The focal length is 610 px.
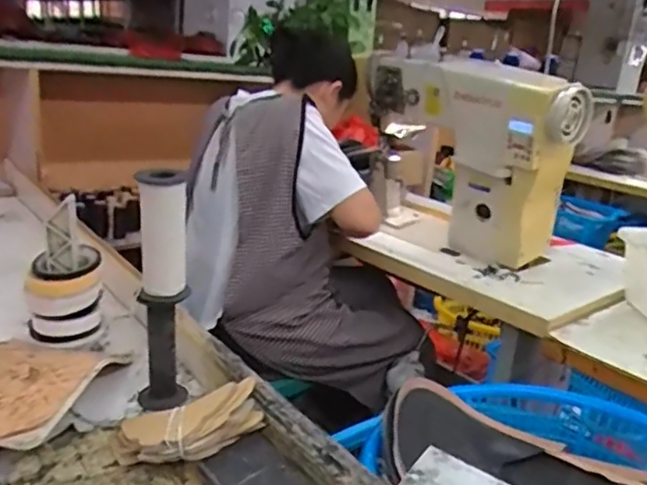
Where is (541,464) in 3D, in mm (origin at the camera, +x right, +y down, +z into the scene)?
(300, 306, 845)

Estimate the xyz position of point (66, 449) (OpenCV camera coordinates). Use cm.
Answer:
(-28.2, 22.7, 67.2)

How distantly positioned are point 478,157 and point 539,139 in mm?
153

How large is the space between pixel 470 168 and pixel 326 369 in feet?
1.807

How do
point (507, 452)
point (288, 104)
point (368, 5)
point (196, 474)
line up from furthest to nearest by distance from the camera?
point (368, 5), point (288, 104), point (507, 452), point (196, 474)

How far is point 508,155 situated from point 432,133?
4.326 ft

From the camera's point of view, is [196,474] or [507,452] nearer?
[196,474]

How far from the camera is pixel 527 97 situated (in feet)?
3.861

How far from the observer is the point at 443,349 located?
2.082 meters

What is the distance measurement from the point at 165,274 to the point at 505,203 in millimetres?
830

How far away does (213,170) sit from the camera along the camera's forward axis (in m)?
1.316

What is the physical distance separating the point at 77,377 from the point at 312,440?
0.936ft

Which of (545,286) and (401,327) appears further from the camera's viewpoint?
(401,327)

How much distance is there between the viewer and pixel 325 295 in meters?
1.381

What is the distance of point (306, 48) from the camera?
51.46 inches

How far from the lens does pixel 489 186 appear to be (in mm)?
1326

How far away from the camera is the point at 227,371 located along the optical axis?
0.739 meters

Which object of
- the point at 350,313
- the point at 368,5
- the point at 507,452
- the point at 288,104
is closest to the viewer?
the point at 507,452

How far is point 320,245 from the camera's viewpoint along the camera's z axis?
1329mm

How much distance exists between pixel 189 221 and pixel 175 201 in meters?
0.709

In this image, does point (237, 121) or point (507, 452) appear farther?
point (237, 121)

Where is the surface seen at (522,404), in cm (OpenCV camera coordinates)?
(33.6, 27.3, 103.4)

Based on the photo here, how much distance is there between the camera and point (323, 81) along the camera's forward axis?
4.555ft
